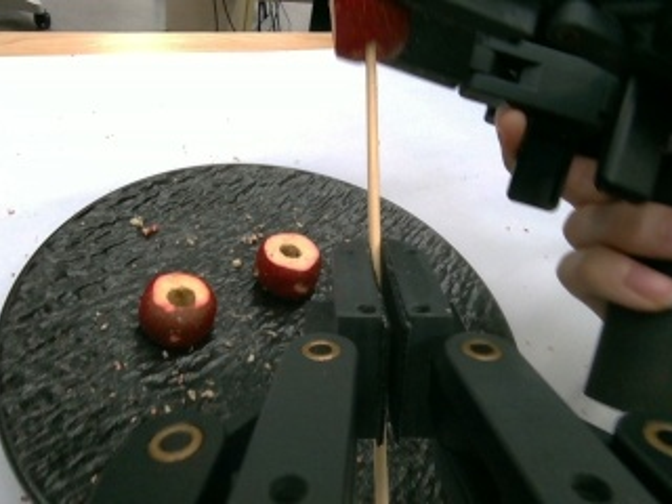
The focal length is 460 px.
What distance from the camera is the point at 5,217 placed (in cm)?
21.6

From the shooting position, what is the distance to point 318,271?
0.693 ft

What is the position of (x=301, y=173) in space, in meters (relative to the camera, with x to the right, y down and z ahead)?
(-0.021, -0.046, 0.268)

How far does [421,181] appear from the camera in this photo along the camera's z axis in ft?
1.123

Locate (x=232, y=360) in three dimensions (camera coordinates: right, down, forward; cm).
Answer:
(-4.2, 4.3, 18.2)

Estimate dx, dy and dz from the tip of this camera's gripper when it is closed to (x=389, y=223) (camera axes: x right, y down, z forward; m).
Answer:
(0.023, -0.024, 0.147)

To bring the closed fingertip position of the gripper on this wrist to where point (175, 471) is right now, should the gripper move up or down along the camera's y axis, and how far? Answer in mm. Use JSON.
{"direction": "down", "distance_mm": 18}

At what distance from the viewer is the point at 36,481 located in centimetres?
12.3

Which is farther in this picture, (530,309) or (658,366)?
(530,309)

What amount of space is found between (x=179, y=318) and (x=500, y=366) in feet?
0.436

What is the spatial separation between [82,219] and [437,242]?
0.177 meters

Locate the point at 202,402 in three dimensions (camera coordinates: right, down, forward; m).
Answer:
(-0.049, 0.055, 0.165)

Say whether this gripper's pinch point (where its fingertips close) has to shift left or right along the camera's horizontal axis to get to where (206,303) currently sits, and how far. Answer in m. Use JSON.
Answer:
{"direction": "left", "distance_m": 0.058}

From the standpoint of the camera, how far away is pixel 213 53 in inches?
16.47

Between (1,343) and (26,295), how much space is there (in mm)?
22

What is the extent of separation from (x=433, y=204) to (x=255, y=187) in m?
0.133

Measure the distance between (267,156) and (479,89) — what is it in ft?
0.633

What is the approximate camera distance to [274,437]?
5.3 centimetres

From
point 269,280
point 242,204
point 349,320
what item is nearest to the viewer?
point 349,320

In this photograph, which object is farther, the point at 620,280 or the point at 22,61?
the point at 22,61

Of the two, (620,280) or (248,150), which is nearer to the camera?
(620,280)

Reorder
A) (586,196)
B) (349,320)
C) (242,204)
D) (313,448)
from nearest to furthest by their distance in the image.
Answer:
(313,448) < (349,320) < (586,196) < (242,204)

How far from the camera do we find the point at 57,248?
18.3cm

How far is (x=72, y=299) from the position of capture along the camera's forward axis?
0.174 m

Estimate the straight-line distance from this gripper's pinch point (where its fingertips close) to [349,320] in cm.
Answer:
3.7

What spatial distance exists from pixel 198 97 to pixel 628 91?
1.010 ft

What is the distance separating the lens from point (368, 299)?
0.269ft
